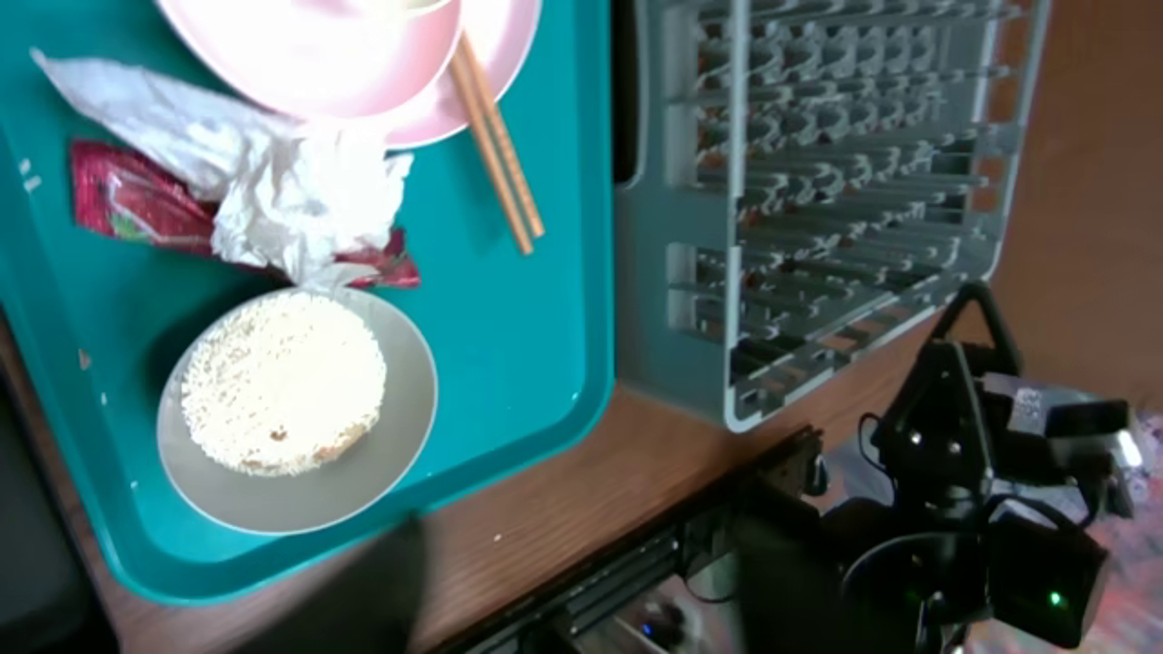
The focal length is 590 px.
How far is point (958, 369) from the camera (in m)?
0.347
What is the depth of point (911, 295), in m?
0.619
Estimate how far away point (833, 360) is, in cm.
49.8
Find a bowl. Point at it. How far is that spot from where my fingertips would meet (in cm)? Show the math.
Where the fingertips would meet: at (578, 538), depth ≈ 9.5 cm
Bowl: at (324, 62), depth ≈ 26.4 cm
Ahead = object depth - fingertip depth = 26.4 - 9.5 = 16.9 cm
Right of the fingertips ≈ -11.6 cm
Down from the fingertips ≈ -15.4 cm
Total distance = sqrt(ahead^2 + right^2 + down^2) = sqrt(16.9^2 + (-11.6)^2 + (-15.4)^2) = 25.6 cm
